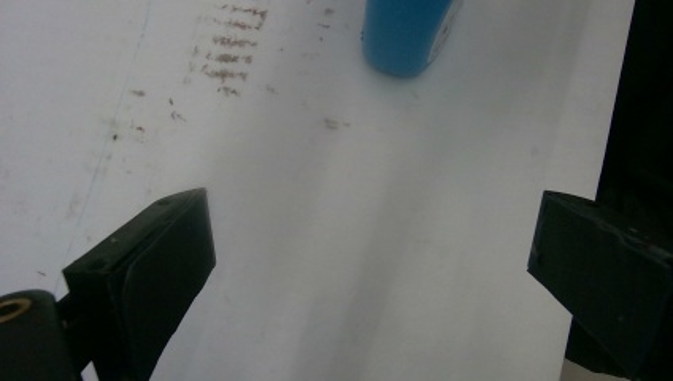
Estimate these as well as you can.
Comparing how far the spot at pixel 623,205 and the spot at pixel 57,167 are from the camera, the nearer is the spot at pixel 57,167.
Relative to the camera, the spot at pixel 16,118 sits at a depth of 22.2 cm.
The range from the camera to the spot at pixel 572,178 is 20.3 cm.
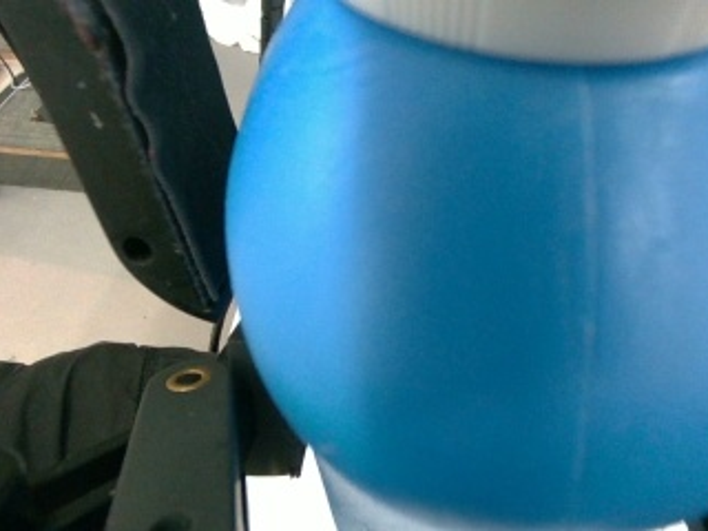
Comparing how far the spot at pixel 658,78 and the spot at pixel 23,186 are from the camera, the nearer is the spot at pixel 658,78.
Relative to the camera, the spot at pixel 80,313 sits at a depth of 113.7 cm.
The range from the camera to the spot at pixel 54,235 is 126.8 cm.
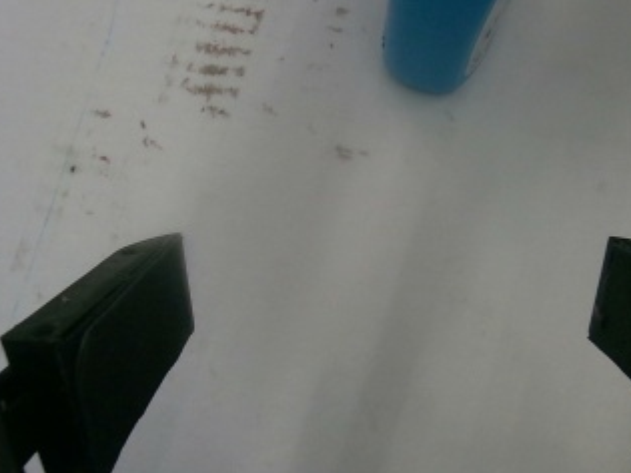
Comparing how far the spot at pixel 51,17 and the spot at pixel 239,385 are from the camera, the nearer is the spot at pixel 239,385.
Relative to the camera, the spot at pixel 477,123 sits at a depth of 20.6 cm.
The range from the camera to the spot at pixel 341,47 is 21.9 cm.
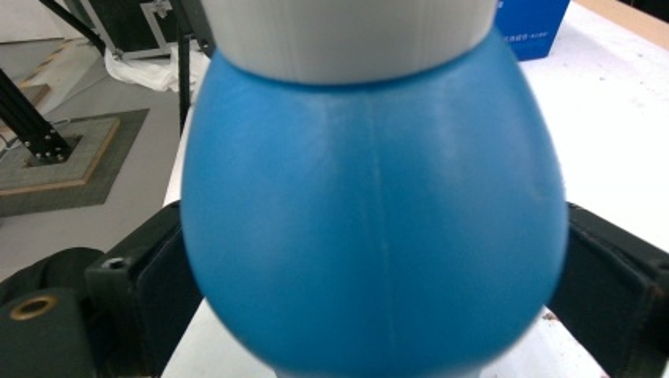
Comparing how far the spot at pixel 605,169 and the spot at pixel 171,320 are from the camera, the nearer is the spot at pixel 171,320.
Relative to the camera, the spot at pixel 98,150 sits at a depth of 136.5 cm.
The range from the camera to the spot at pixel 32,255 is 107.8 cm.
